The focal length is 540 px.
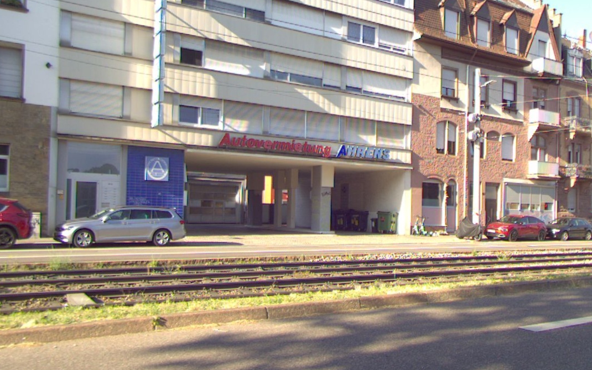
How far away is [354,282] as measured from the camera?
32.9ft

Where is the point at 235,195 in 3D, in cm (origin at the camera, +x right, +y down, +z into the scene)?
(-516, 88, 4728)

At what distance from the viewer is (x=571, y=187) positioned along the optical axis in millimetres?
41888

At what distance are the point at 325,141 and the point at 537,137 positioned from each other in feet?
62.5

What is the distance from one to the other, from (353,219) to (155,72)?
1687cm

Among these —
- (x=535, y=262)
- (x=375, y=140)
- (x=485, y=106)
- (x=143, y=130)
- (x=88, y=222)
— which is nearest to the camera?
(x=535, y=262)

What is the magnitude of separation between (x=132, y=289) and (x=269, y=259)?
587cm

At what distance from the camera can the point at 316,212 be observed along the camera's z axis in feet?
105

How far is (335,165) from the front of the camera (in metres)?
34.7

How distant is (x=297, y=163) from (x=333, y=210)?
5.14 metres

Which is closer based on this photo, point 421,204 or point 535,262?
point 535,262

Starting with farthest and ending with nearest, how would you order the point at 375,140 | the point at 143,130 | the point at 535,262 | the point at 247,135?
the point at 375,140, the point at 247,135, the point at 143,130, the point at 535,262

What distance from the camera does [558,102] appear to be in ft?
134

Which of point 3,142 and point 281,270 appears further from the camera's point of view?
point 3,142

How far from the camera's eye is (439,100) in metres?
34.6

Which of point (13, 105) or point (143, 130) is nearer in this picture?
point (13, 105)

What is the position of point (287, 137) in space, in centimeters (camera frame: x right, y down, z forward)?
(-39, -239, 2893)

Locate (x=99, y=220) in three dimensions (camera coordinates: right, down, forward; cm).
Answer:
(-705, 123, 2007)

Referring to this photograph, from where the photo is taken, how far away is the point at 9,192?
892 inches

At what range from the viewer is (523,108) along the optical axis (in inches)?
1527

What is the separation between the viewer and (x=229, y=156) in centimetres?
3062

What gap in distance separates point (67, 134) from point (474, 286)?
19843 mm

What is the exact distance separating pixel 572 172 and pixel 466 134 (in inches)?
564
